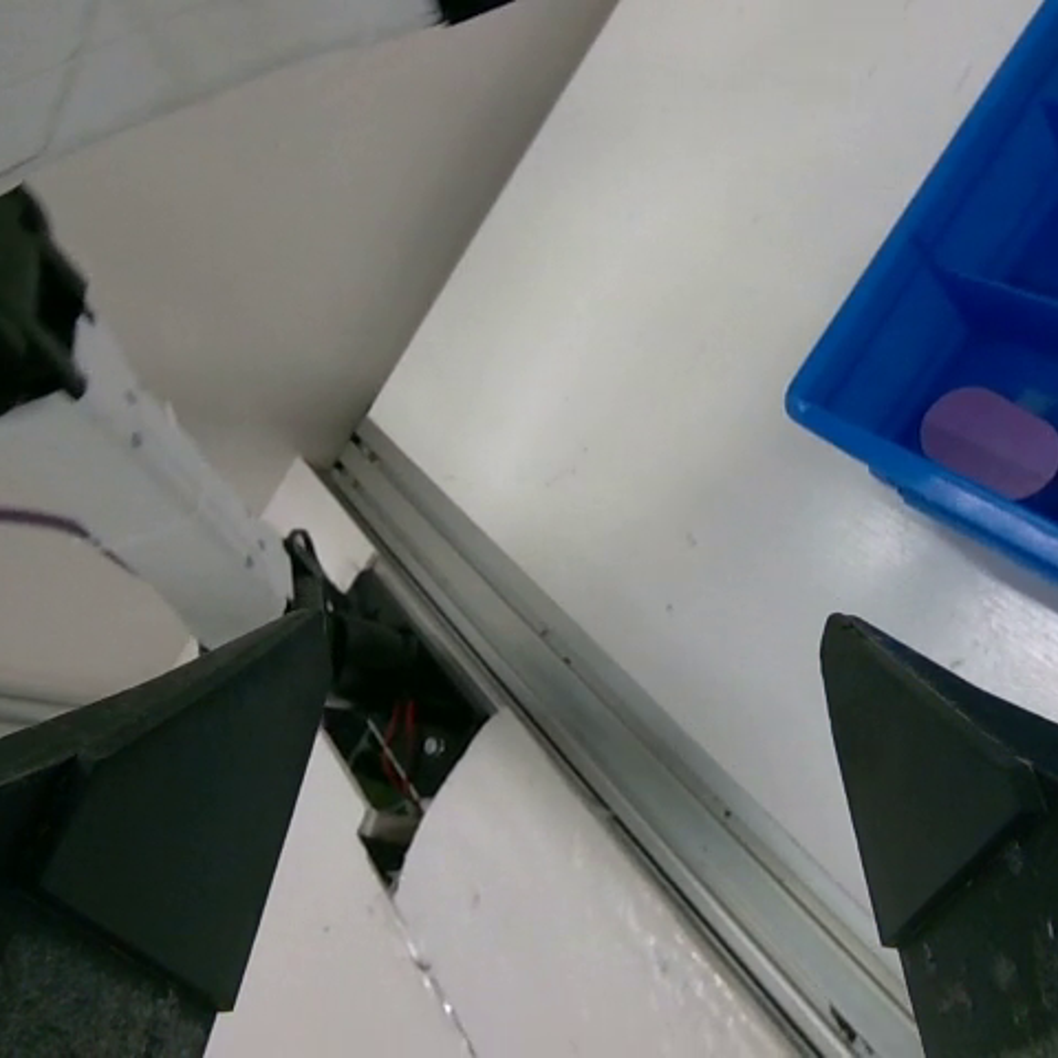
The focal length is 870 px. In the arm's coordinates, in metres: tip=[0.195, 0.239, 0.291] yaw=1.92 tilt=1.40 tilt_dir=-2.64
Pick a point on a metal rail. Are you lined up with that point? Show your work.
Metal rail: at (609, 728)
Spot straight below the gripper: (1040, 820)
Error right in the picture ≈ -0.218 m
Error up in the picture ≈ 0.070 m
Picture right, in the arm's axes = (cos(yaw), sin(yaw)) = (cos(1.92), sin(1.92)) = (-0.342, 0.940)
Picture up, in the arm's axes = (-sin(yaw), cos(yaw)) = (-0.940, -0.342)
Move = error right × picture right + error up × picture up = -0.218 × (-0.342, 0.940) + 0.070 × (-0.940, -0.342) = (0.009, -0.229) m
New position = tip + move = (0.195, 0.239) + (0.009, -0.229) = (0.204, 0.010) m
Distance to move = √(0.009² + (-0.229)²) = 0.229 m
Lined up (within 0.02 m)? 0.229 ≥ 0.02, so no
